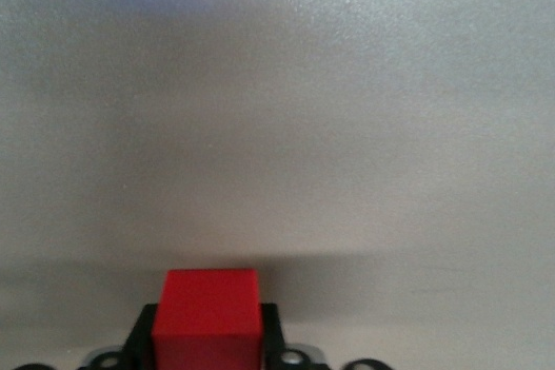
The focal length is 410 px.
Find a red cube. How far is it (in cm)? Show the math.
Position in the image: (209, 338)
Endpoints: (153, 339), (261, 339)
Apparent span = 261 - 153 = 108 px
Physical span: about 3.4 cm
Depth = focal length * physical span / apparent span = 410 * 3.4 / 108 = 12.9 cm
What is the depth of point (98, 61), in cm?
12.6
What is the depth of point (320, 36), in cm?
12.4
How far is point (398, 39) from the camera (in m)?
0.125
